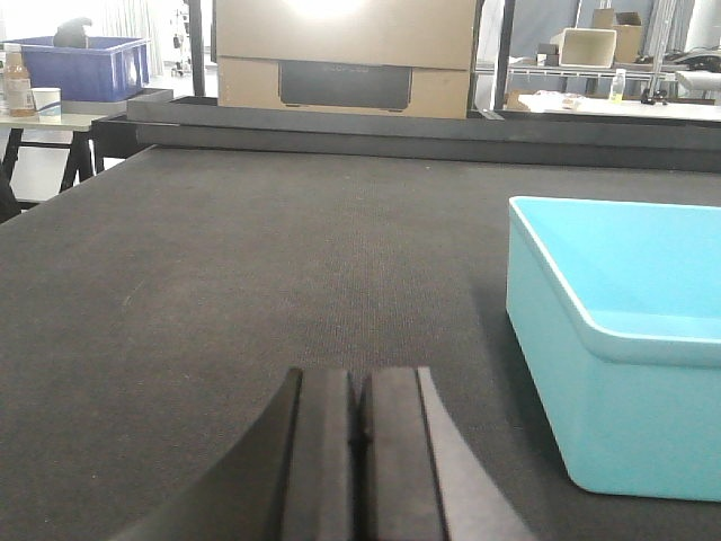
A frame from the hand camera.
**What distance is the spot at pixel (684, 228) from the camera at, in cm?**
Looks like 46.3 cm.

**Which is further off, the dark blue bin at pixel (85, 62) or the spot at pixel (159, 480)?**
The dark blue bin at pixel (85, 62) sits farther back.

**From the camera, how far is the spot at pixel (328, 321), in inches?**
The camera is 17.8 in from the spot at pixel (328, 321).

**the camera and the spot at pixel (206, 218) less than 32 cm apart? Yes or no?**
No

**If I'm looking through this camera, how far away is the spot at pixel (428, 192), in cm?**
It's 82.2 cm away.

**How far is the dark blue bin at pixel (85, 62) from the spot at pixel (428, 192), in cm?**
Approximately 110.6 cm.

